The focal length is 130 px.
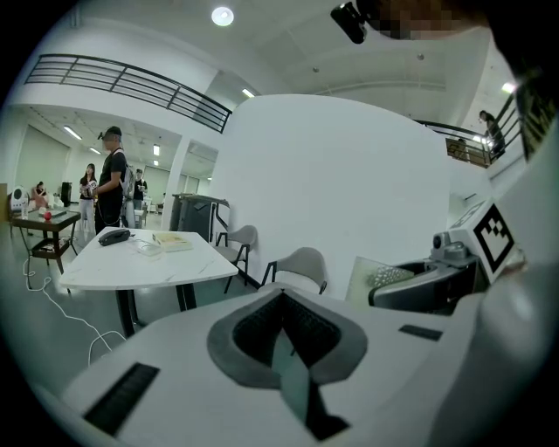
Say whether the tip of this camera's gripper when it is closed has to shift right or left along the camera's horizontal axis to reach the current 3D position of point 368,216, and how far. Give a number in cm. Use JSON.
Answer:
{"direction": "right", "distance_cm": 72.6}

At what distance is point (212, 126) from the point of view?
109.29 inches

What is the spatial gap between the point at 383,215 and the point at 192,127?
3875 millimetres

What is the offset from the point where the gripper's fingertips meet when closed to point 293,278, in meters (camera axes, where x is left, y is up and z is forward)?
(-0.131, -0.524, 1.242)

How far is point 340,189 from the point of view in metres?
1.144

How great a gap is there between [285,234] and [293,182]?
23.58 inches

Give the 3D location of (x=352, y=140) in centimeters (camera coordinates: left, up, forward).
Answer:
(-71.5, 84.4, 107.7)

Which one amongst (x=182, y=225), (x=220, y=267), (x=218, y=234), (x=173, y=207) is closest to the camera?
(x=220, y=267)

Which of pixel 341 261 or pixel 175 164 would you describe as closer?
pixel 341 261

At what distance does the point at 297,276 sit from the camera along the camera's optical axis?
1327 mm

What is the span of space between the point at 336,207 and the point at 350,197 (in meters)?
0.152

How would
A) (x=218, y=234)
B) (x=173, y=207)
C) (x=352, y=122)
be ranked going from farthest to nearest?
1. (x=173, y=207)
2. (x=218, y=234)
3. (x=352, y=122)

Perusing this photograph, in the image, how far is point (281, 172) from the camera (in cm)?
159.0

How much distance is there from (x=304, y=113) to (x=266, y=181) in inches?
42.26

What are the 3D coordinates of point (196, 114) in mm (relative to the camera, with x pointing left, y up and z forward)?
(2070, 2759, 2385)

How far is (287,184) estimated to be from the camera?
4.958ft

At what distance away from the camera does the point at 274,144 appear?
1.715 metres

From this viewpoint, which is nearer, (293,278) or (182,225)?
(293,278)

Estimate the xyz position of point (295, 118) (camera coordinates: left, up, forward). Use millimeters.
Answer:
(-216, 1488, 1531)

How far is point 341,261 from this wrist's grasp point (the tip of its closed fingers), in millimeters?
1145

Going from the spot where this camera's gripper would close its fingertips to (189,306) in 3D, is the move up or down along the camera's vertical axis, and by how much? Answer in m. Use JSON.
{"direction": "down", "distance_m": 0.364}

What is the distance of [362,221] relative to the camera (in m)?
1.011

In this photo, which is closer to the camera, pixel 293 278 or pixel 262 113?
pixel 293 278

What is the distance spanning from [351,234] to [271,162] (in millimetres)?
1367

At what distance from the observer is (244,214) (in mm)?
1940

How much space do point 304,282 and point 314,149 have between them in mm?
1441

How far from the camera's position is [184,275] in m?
0.416
